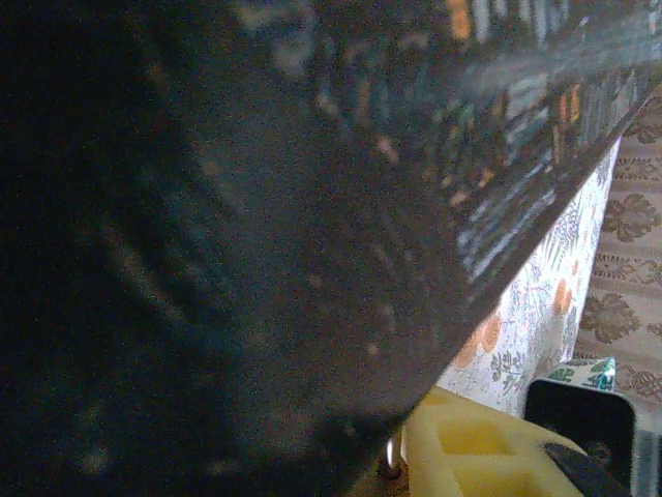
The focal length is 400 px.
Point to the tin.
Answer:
(259, 207)

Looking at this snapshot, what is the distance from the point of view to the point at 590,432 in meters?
0.146

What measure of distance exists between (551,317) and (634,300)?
0.215m

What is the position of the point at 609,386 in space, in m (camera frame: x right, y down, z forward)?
(0.273, 0.136, 0.395)

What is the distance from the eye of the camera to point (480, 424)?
0.071 metres

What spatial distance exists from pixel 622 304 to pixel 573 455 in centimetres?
59.0

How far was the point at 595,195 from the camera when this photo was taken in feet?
1.524

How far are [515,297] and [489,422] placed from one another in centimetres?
26.5

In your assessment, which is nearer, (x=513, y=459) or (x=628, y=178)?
(x=513, y=459)

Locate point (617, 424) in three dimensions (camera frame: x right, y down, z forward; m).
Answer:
(0.099, 0.061, 0.140)

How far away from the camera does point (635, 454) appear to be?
13.1cm

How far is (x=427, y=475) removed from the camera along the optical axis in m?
0.057

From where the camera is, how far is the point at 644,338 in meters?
0.509

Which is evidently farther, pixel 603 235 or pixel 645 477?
pixel 603 235

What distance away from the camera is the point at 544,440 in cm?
6.3

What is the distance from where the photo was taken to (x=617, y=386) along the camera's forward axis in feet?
1.689

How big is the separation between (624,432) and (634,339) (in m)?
0.478
